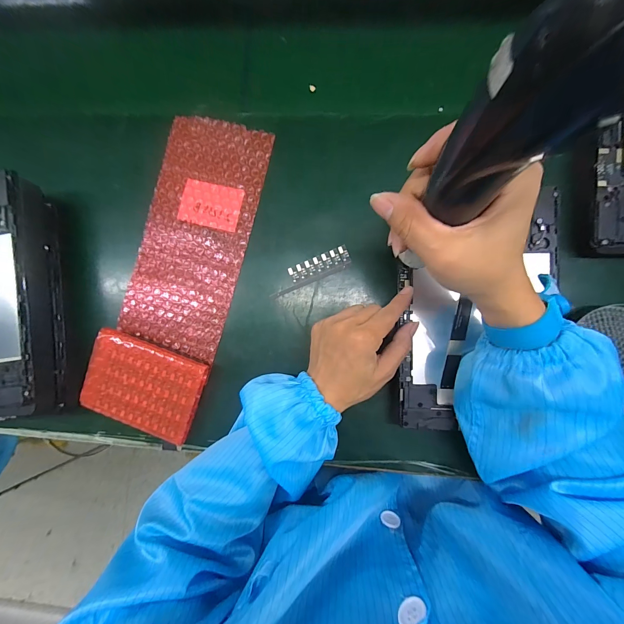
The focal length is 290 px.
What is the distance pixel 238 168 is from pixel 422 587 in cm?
41.0

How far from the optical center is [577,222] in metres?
0.298

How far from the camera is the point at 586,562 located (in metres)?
0.205

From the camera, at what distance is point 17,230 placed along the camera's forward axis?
11.57 inches

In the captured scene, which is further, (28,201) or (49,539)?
(49,539)

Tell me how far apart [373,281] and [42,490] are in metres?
1.375

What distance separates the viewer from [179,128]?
0.336m

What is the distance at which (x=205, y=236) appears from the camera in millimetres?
331

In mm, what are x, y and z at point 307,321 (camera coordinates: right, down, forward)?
(-5, 10, 326)

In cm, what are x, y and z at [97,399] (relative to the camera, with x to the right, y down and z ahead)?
(-23.4, 9.5, 31.8)

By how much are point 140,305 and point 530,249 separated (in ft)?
1.356

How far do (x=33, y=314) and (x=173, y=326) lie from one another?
0.131 meters

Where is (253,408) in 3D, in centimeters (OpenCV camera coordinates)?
(-5.3, 8.7, 26.2)

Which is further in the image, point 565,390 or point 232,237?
point 232,237

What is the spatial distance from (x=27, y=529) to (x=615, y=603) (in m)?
1.574

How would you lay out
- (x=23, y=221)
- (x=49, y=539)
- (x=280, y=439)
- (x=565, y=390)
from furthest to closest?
(x=49, y=539), (x=23, y=221), (x=280, y=439), (x=565, y=390)

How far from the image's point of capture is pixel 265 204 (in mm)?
331

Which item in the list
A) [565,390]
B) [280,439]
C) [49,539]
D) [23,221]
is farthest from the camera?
[49,539]

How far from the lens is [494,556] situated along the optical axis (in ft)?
0.785

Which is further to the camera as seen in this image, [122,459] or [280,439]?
[122,459]

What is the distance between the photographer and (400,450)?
498 millimetres

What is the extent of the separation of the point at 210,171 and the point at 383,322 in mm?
258

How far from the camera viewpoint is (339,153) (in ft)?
1.073
